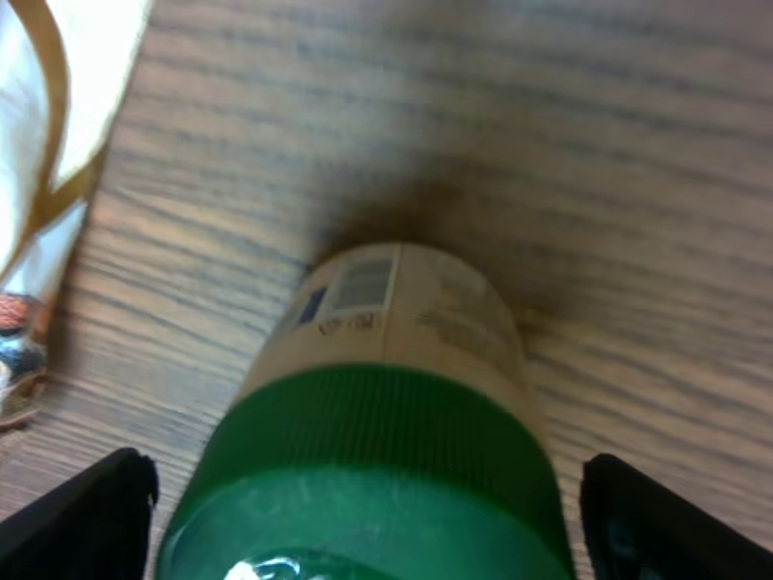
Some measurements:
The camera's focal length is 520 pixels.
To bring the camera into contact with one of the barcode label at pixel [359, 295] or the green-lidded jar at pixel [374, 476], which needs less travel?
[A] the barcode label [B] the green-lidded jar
[B] the green-lidded jar
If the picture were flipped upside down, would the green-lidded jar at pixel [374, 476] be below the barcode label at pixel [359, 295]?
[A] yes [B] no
[B] no
